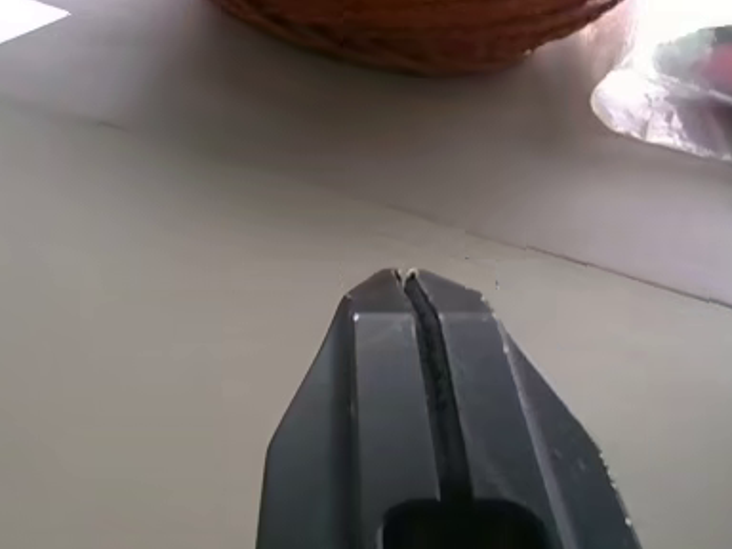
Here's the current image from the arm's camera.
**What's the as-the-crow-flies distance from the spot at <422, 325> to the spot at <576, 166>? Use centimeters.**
~26.9 centimeters

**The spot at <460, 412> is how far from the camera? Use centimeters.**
6.7 centimeters from the camera.

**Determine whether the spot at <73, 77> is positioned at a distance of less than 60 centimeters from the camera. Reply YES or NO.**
YES

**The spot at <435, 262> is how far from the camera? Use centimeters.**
Somewhere near 25.0 centimeters.

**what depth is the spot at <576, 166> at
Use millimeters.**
Roughly 326 millimeters from the viewpoint.

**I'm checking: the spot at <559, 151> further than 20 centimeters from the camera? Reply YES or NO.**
YES

